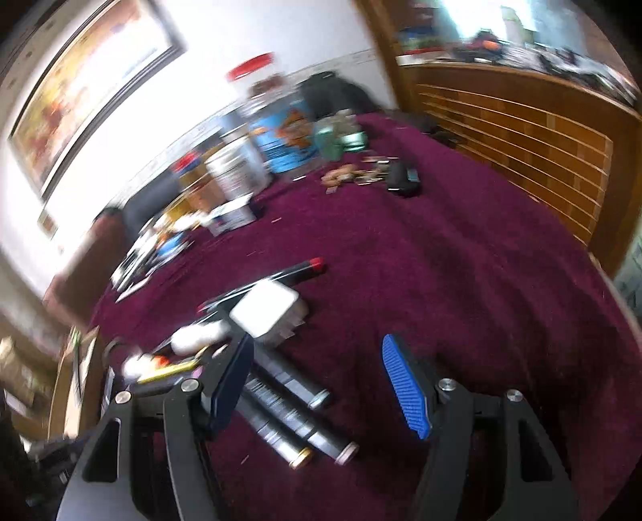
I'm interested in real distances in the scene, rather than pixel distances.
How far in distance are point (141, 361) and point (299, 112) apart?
419 mm

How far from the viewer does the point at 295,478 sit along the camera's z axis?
0.383ft

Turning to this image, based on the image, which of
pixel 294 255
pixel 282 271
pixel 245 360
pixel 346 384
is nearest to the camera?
pixel 245 360

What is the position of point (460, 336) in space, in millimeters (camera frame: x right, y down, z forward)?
(95, 45, 142)

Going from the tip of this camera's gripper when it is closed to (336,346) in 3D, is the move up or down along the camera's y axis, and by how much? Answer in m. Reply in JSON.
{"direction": "down", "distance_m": 0.021}

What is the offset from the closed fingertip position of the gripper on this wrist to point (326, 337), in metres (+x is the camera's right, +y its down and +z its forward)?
(0.004, 0.016, 0.058)

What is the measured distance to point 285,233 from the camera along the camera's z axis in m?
0.311

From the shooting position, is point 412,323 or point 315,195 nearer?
point 412,323

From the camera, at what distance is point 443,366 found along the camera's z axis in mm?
134

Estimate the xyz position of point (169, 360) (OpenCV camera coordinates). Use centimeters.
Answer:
(-17.2, 10.5, 23.2)

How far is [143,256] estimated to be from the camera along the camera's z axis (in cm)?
47.0

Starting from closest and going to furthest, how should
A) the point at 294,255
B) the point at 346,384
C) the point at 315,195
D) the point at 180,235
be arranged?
the point at 346,384 → the point at 294,255 → the point at 315,195 → the point at 180,235

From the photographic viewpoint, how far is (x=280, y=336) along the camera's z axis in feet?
0.640

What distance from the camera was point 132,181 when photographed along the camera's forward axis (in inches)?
54.81

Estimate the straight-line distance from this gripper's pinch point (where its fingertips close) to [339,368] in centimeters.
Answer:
5.0

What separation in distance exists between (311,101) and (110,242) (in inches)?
65.28

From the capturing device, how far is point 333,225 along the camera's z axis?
0.930 ft

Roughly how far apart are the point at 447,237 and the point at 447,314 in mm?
71

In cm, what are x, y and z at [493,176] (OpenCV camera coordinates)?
(19.6, -10.5, 21.2)

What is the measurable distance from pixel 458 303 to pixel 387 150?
0.901ft

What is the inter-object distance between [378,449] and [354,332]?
89mm

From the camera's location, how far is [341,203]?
30.7 cm

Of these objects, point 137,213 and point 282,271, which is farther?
point 137,213

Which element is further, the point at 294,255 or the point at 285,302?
the point at 294,255

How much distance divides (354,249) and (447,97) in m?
1.010

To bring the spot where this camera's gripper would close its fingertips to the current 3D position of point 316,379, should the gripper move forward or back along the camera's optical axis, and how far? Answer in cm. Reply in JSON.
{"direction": "forward", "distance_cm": 3.6}

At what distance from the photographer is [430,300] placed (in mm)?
170
